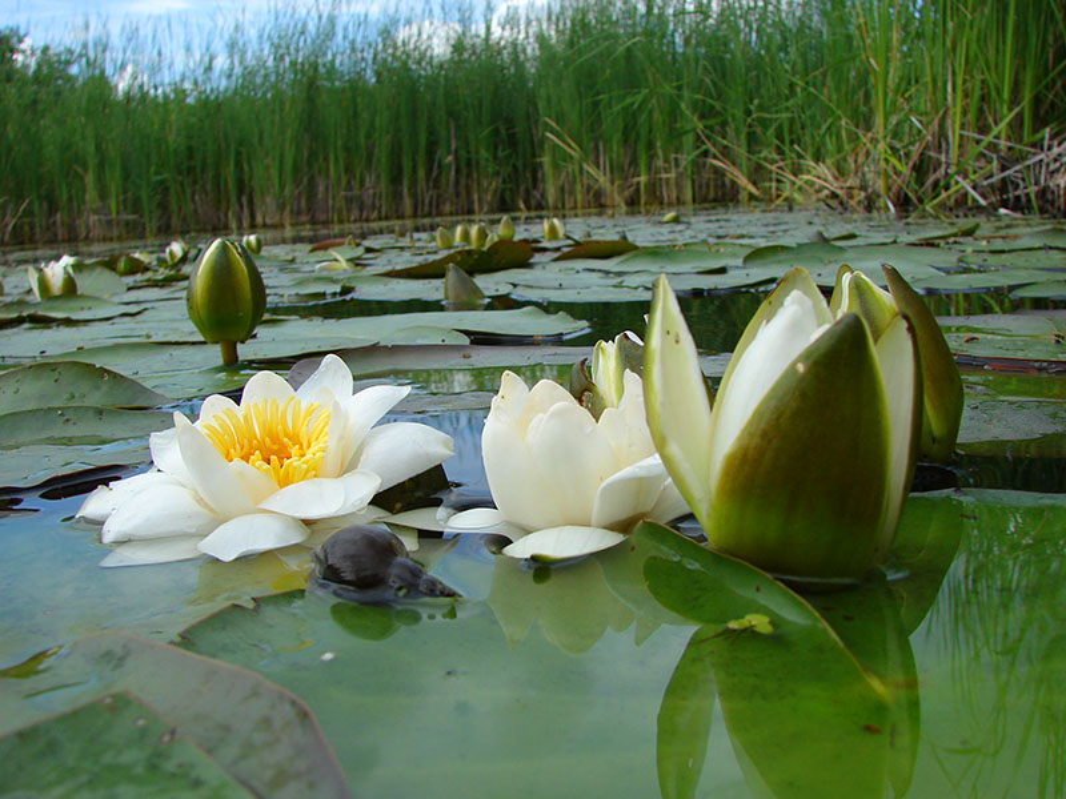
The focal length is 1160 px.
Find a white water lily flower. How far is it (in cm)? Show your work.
Location: (264, 469)
Endpoints: (83, 517), (440, 432)
Size in the image = sqrt((440 - 83)^2 + (517 - 432)^2) = 367 px
Real size: about 10.3 cm
Distance = focal length * real size / size in the image = 1160 * 10.3 / 367 = 32.6 cm
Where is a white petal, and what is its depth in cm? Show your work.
Location: (761, 370)
Endpoints: (710, 484), (806, 296)
Size in the image = sqrt((806 - 710)^2 + (484 - 296)^2) = 211 px
Real size: about 4.9 cm
Distance = focal length * real size / size in the image = 1160 * 4.9 / 211 = 26.9 cm
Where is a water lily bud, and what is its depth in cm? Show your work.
Location: (790, 432)
Endpoints: (662, 277), (878, 559)
Size in the image = sqrt((878 - 662)^2 + (559 - 277)^2) = 355 px
Real size: about 8.2 cm
Distance = focal length * real size / size in the image = 1160 * 8.2 / 355 = 26.8 cm
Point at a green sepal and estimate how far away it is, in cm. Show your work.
Location: (810, 465)
Endpoints: (776, 571), (856, 316)
Size in the image = sqrt((856 - 776)^2 + (571 - 316)^2) = 267 px
Real size: about 6.1 cm
Distance = focal length * real size / size in the image = 1160 * 6.1 / 267 = 26.5 cm
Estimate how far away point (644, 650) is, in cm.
25.7
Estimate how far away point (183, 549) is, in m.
0.316
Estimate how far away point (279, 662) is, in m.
0.257
